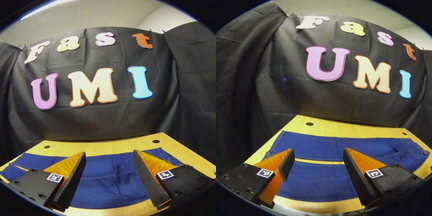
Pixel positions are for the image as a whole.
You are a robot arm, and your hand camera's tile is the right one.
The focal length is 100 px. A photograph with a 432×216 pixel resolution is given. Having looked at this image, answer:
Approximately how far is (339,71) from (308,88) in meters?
0.266

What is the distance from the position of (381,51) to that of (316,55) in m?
0.592

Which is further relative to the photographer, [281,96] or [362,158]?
[281,96]

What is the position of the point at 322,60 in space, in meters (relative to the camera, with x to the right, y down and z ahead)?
(-0.004, -0.393, 0.623)

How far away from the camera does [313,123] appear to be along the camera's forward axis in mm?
622

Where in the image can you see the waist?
[417,150]

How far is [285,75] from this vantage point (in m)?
0.654

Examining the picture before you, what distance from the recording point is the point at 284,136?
1.342ft

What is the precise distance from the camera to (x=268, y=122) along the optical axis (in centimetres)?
71.9

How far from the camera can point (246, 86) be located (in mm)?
594

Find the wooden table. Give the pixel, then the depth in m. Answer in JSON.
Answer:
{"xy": [338, 130], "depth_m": 0.577}

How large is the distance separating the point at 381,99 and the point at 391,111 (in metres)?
0.177

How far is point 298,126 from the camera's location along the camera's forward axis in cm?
54.8

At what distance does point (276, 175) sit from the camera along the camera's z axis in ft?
0.209

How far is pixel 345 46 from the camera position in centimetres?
59.4

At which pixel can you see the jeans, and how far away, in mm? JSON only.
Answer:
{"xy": [320, 168], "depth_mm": 261}

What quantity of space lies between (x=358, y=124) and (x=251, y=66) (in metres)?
1.076

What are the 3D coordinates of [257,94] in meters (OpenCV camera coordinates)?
(-0.579, -0.131, 0.669)

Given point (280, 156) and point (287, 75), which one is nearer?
point (280, 156)

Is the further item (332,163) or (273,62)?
(273,62)

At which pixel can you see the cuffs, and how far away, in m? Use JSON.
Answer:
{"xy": [275, 147], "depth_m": 0.317}
